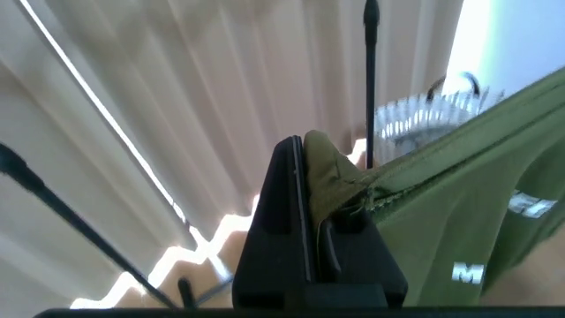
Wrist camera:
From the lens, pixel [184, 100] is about 0.788 m away.
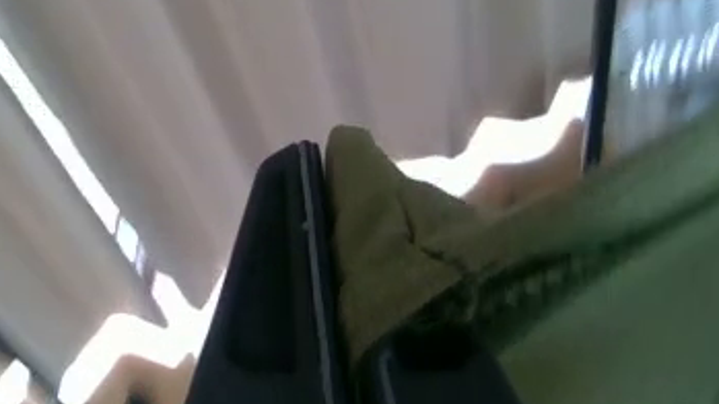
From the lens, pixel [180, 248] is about 1.073 m away.
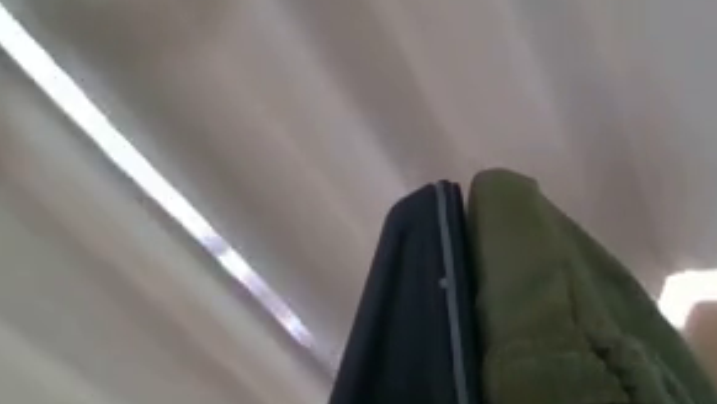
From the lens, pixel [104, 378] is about 0.905 m away.
